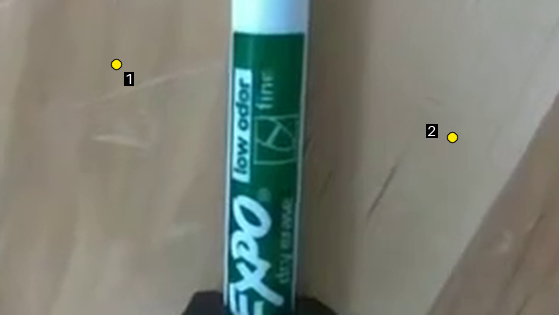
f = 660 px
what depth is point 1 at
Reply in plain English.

The picture puts point 1 at a depth of 0.09m.

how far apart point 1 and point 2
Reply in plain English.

The distance from point 1 to point 2 is 0.05m.

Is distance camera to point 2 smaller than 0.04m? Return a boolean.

False

